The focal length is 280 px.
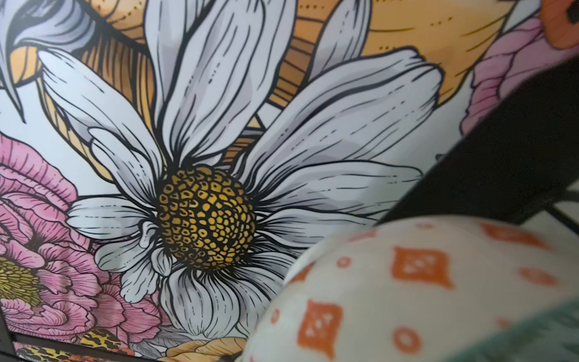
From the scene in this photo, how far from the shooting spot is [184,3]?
132 millimetres

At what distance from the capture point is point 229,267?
0.790ft

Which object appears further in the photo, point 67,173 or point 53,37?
point 67,173

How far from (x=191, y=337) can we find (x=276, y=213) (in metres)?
0.208

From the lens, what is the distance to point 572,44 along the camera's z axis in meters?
0.174

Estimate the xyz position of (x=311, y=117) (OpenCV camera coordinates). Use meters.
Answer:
(0.011, -0.033, 0.173)

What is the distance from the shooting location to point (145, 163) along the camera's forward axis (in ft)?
0.567

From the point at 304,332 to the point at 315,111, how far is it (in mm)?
129

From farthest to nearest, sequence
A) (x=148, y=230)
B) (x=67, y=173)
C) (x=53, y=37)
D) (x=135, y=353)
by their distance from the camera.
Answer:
(x=135, y=353) > (x=148, y=230) > (x=67, y=173) > (x=53, y=37)

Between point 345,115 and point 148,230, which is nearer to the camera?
point 345,115

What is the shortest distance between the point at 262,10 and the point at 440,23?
0.281 feet

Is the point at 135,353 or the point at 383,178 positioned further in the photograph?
the point at 135,353

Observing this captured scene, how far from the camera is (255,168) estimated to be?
18.7 cm

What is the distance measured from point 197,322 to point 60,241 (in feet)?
0.525

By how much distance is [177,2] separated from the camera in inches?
5.15

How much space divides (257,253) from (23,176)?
7.04 inches

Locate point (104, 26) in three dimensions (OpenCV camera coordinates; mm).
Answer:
(-90, -70, 130)

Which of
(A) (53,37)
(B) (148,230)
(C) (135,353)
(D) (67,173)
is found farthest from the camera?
(C) (135,353)

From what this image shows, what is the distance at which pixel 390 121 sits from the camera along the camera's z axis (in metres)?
0.182

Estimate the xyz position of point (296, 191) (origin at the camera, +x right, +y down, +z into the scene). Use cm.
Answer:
(0.3, 0.8, 20.2)

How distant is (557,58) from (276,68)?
14.3cm

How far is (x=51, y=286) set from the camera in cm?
23.1

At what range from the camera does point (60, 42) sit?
13.0 centimetres
